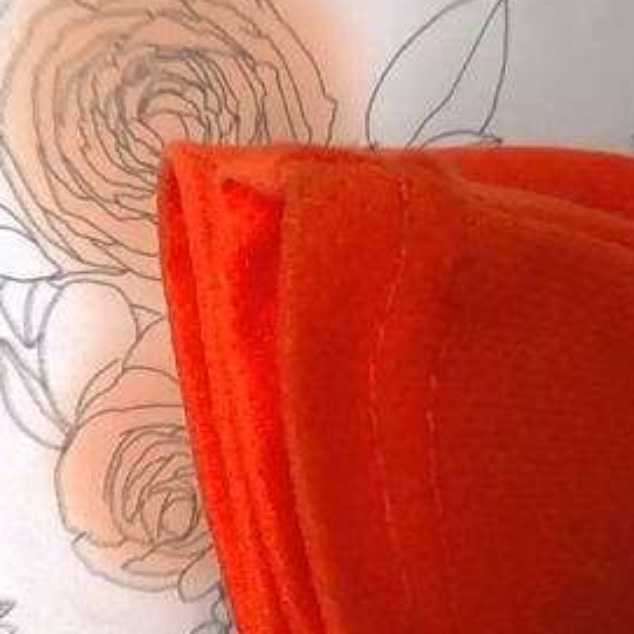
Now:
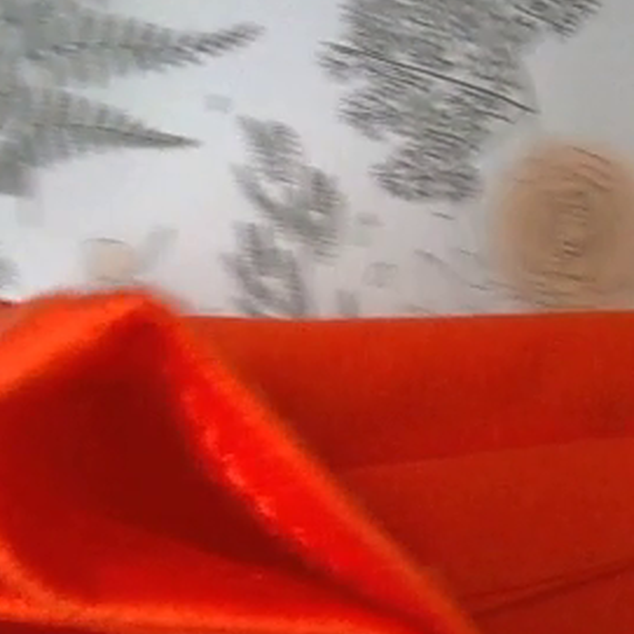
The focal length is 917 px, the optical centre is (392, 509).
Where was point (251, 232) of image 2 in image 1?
out of view
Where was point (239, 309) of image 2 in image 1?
out of view
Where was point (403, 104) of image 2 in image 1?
out of view
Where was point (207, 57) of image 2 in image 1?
out of view
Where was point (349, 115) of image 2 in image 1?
out of view
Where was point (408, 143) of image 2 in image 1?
out of view
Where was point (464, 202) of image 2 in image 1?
out of view
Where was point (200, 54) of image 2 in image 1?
out of view
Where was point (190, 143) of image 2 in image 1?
out of view
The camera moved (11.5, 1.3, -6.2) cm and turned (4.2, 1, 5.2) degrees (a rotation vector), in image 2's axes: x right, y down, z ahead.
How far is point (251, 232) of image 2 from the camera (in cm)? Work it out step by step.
Same point in image 1: out of view, so can't triangulate
Estimated depth ≈ 19.5 cm
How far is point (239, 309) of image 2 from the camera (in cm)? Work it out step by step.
Same point in image 1: out of view, so can't triangulate
Estimated depth ≈ 19.5 cm
